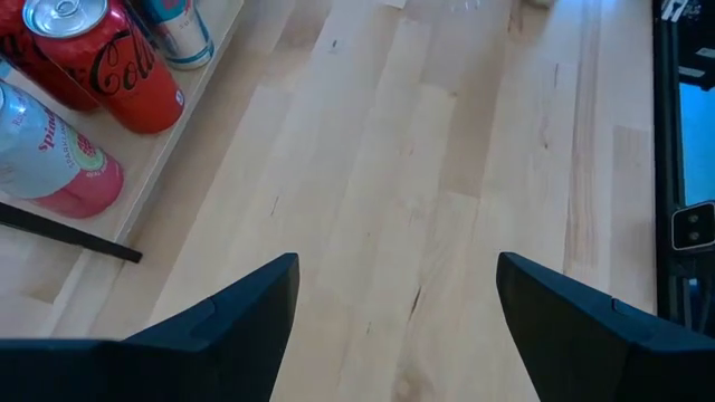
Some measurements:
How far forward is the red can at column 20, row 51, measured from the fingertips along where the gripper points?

20.9 cm

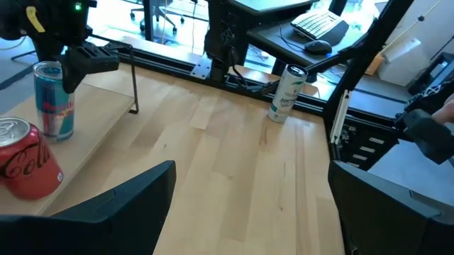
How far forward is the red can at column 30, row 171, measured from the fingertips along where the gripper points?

16.7 cm

